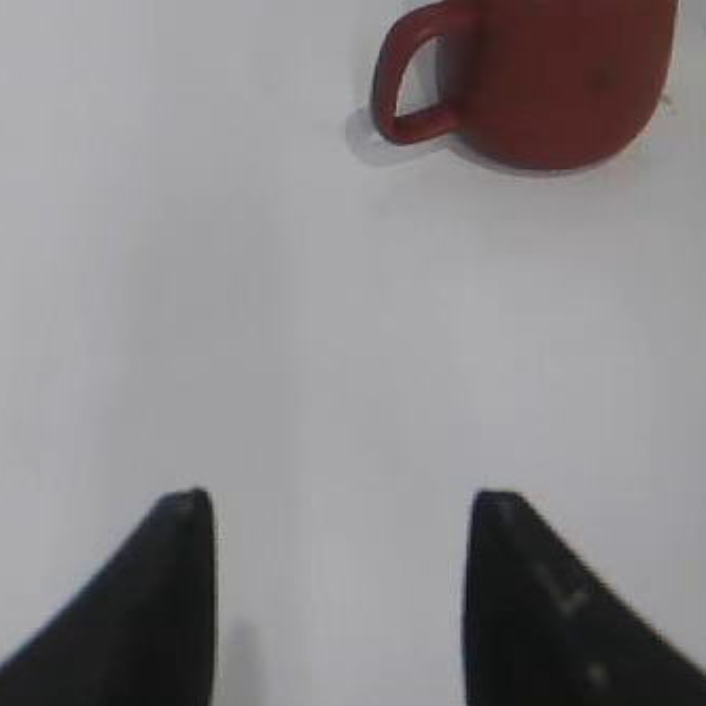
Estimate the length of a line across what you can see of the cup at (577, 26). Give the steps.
Physical size ≈ 8.4 cm
Opposite edges: (443, 0), (670, 44)
Apparent size = √((670 - 443)² + (44 - 0)²) = 231 px
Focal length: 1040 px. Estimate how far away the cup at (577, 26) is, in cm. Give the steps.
Distance = focal length × physical size / apparent size = 1040 × 8.4 / 231 = 37.8 cm
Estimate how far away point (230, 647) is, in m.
0.29
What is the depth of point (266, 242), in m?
0.39
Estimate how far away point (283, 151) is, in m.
0.43
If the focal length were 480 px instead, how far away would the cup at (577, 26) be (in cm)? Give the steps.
Distance = focal length × physical size / apparent size = 480 × 8.4 / 231 = 17.5 cm
